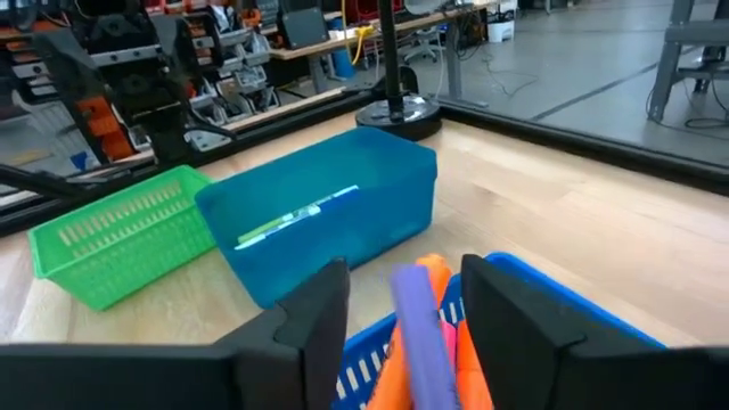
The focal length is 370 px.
Input: Would the hand remain short of the blue basket at 366,158 following a 57 centimetres forward move along its axis?
(a) Yes (b) No
Output: b
Input: Robot, how far forward along the gripper's pointing direction is the orange marker at 391,374 from your fingertips?
(a) 9.8 centimetres (b) 4.8 centimetres (c) 2.3 centimetres
Output: c
Input: How far do the fingertips need to slide left or right to match up with the blue basket at 366,158?
Output: left 1.1 centimetres
Input: In the robot's wrist image, does the tool tip move up or down to aim at the orange marker at 391,374?
(a) down (b) up
Output: a
